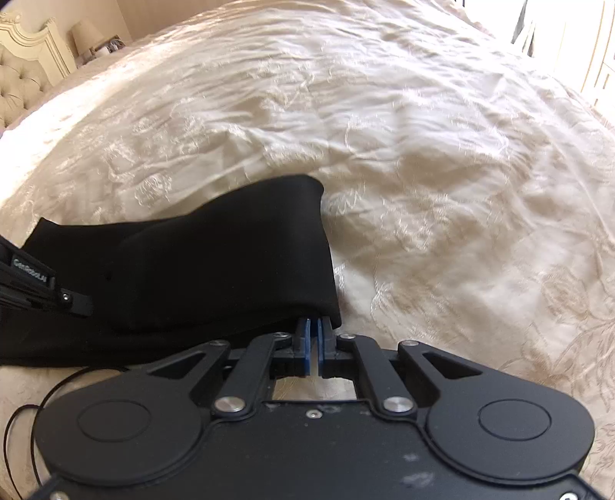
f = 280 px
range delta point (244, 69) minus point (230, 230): 21 centimetres
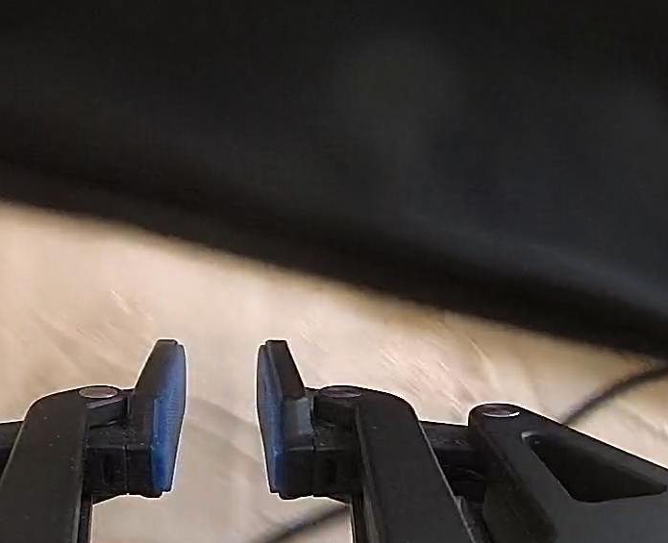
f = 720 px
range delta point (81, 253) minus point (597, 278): -3 centimetres
